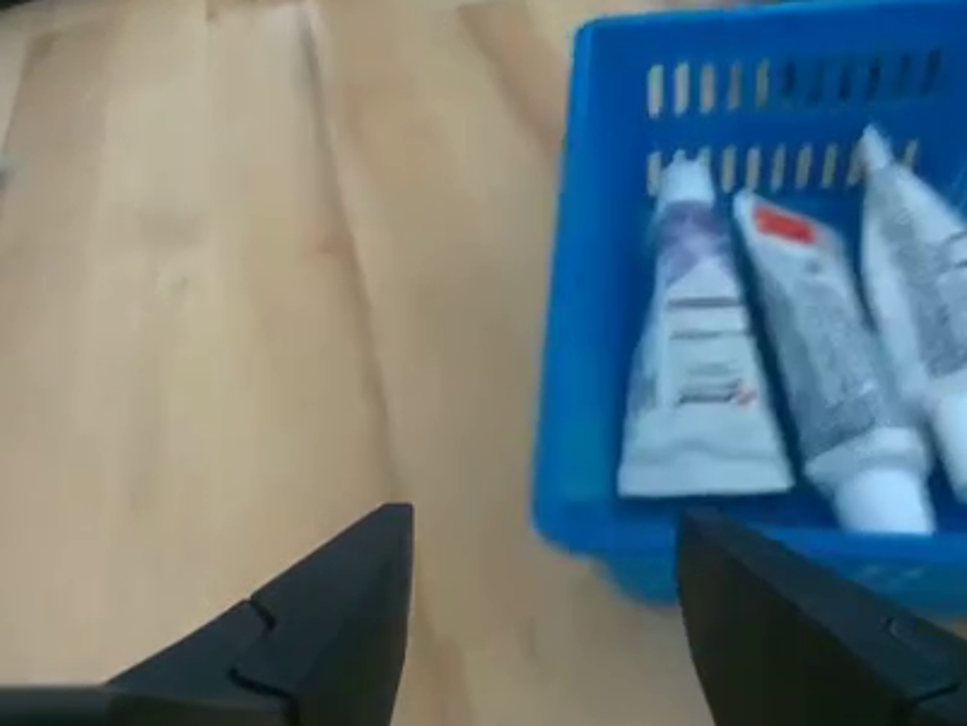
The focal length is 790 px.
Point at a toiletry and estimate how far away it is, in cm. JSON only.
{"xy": [859, 440], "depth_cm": 16.4}
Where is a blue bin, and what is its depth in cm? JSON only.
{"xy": [751, 85], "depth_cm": 21.1}
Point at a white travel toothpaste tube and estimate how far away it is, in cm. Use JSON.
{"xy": [702, 447], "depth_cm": 17.9}
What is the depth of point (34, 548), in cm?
20.7
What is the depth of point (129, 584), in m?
0.20
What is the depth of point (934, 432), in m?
0.17
